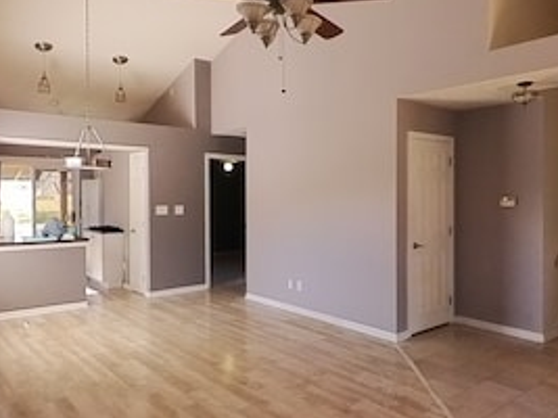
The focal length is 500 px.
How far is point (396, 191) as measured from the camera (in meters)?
4.89

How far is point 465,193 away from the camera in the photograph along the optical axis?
5.51 metres

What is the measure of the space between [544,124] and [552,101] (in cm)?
28

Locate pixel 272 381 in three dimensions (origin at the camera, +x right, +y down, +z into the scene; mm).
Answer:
(-25, 1354, 4002)

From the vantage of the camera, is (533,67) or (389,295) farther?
(389,295)

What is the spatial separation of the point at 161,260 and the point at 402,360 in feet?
13.8

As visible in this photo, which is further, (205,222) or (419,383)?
(205,222)

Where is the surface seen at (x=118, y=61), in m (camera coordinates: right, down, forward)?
(-2.37, -2.24, 7.67)

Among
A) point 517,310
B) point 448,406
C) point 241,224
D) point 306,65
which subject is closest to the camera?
point 448,406

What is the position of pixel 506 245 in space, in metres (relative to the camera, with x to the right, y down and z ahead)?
(2.42, 0.38, 5.10)

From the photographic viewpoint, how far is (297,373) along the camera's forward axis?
4.18 m

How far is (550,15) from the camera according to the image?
4.40m

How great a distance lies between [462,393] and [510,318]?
5.78ft

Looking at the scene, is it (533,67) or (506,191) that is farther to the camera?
(506,191)

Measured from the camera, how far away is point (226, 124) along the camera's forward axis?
753 centimetres

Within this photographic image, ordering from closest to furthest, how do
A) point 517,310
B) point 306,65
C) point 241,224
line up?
point 517,310 < point 306,65 < point 241,224

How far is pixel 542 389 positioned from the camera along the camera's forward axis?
3.66m

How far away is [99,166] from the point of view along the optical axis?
8482 mm

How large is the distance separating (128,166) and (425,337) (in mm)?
5223

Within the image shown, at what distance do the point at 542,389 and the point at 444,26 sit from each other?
10.3 feet

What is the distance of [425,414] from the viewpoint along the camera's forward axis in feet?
10.9

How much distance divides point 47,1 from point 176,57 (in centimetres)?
195

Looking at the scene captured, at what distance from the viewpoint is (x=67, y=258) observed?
6.71 metres
